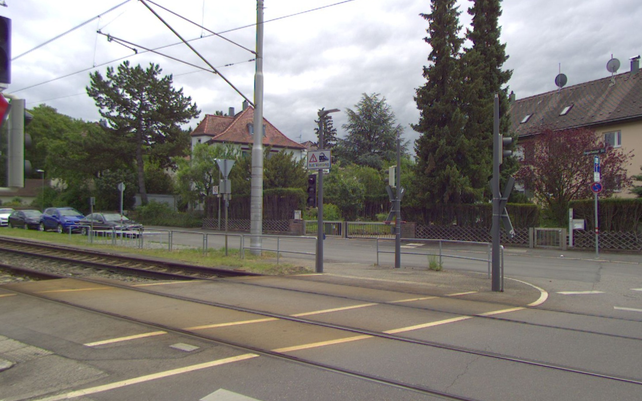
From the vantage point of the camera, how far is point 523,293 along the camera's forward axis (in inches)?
325

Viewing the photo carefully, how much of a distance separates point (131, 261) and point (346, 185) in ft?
68.9

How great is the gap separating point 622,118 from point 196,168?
30.1 m

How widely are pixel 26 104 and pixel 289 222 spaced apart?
202 feet

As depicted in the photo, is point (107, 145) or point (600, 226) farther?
point (107, 145)

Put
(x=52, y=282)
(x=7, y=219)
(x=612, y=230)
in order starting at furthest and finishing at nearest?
1. (x=7, y=219)
2. (x=612, y=230)
3. (x=52, y=282)

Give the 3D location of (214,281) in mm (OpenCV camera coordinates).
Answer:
(-2129, 1559, 8620)

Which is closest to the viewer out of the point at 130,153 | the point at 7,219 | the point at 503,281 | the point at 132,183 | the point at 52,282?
the point at 52,282

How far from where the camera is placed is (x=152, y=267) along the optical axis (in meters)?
10.5

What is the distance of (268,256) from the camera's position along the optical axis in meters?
15.6

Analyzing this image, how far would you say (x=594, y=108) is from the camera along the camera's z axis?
102 ft

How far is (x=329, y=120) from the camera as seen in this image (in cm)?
5224

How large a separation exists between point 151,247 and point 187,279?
9.73 metres

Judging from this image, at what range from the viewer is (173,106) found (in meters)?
42.9

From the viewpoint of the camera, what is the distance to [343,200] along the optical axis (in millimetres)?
32453

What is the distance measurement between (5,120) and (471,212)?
69.8 ft

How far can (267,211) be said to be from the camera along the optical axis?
97.4ft

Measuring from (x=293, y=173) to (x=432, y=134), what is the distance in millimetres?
12819

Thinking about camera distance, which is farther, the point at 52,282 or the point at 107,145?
the point at 107,145

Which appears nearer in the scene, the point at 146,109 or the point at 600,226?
the point at 600,226

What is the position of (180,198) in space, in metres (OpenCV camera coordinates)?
(-13.03, -0.16, 40.30)

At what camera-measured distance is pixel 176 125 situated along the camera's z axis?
135 feet

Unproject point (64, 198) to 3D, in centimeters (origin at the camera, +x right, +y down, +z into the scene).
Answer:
(-2668, -23, 4496)
